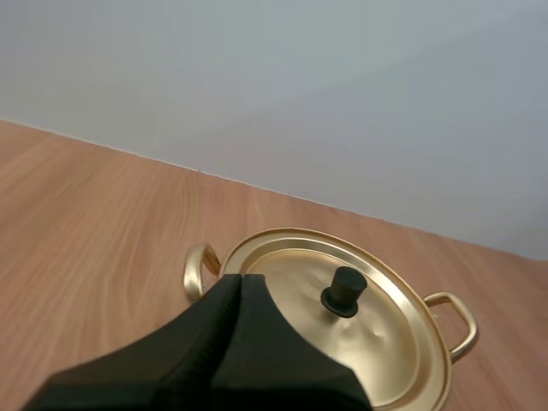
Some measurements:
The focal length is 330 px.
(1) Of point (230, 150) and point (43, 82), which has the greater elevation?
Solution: point (43, 82)
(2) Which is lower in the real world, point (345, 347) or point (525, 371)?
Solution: point (525, 371)
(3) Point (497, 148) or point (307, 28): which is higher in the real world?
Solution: point (307, 28)
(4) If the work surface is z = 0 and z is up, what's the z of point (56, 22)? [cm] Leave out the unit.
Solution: 14.1
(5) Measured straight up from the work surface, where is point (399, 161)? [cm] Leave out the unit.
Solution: 10.5
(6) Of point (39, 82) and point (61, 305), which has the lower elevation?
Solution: point (61, 305)
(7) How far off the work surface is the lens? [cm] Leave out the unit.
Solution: 22.9
